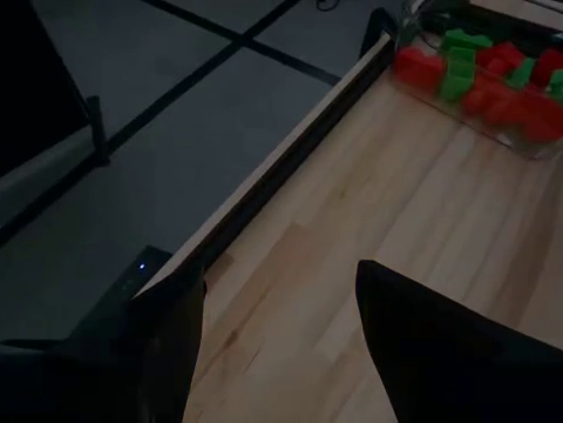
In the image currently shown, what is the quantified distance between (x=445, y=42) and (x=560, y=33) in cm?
17.1

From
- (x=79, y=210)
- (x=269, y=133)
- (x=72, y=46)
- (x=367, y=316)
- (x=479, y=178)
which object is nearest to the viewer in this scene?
(x=367, y=316)

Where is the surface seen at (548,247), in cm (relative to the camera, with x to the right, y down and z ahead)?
(28.0, 3.8, 42.0)

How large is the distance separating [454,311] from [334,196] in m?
0.377

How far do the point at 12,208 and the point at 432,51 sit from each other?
153.4cm

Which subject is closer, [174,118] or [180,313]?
[180,313]

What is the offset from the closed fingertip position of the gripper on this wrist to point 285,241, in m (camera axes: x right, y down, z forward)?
(0.002, 0.013, 0.307)

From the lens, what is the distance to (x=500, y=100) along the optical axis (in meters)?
0.487

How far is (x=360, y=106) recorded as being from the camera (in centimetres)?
53.2

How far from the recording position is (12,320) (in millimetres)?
1178

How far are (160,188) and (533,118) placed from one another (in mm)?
1265

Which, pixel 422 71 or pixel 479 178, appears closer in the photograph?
pixel 479 178

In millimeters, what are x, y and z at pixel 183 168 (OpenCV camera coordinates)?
(-399, -174, 1520)

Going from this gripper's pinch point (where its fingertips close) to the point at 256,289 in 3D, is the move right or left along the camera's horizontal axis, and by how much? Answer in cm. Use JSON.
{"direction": "left", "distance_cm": 2.8}

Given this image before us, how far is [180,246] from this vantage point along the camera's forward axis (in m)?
1.331

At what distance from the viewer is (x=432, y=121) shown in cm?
51.8

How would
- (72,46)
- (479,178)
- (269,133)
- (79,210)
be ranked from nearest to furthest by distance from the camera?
(479,178) < (79,210) < (269,133) < (72,46)

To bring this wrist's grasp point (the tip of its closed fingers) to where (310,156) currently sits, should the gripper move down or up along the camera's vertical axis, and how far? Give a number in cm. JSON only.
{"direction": "up", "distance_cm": 8.8}

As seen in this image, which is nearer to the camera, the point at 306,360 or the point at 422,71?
the point at 306,360

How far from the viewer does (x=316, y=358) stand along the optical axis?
35.3 cm

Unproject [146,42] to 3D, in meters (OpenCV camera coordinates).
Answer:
(-0.728, -0.905, 1.987)

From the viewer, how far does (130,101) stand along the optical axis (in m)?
1.741

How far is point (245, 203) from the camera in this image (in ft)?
1.402

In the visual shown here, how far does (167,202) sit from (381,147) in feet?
3.593

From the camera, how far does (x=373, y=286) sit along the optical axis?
0.096 metres

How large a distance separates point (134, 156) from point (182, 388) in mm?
1611

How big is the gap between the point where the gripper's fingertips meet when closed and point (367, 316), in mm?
24
